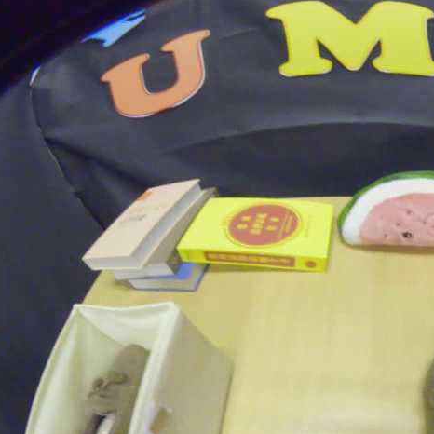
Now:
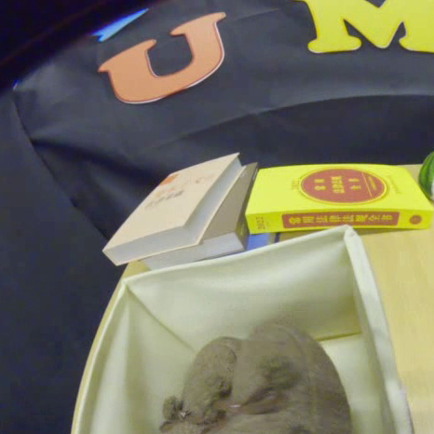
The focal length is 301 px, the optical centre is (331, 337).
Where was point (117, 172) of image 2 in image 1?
[116, 174]
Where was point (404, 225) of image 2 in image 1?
[302, 268]
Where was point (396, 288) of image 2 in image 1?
[262, 325]
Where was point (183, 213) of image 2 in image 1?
[134, 242]
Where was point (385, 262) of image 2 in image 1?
[270, 302]
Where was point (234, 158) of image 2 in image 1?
[193, 185]
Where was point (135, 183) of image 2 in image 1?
[130, 184]
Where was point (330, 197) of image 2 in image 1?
[244, 238]
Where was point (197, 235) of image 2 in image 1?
[142, 261]
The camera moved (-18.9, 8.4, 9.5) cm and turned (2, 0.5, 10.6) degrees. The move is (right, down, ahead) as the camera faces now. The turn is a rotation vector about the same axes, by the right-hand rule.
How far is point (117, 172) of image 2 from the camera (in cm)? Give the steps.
Match in image 1: (116, 174)
Lens distortion: too large to triangulate
Depth ≈ 52.9 cm
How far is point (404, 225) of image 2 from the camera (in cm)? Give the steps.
Match in image 1: (302, 268)
Lens distortion: too large to triangulate
Depth ≈ 40.4 cm
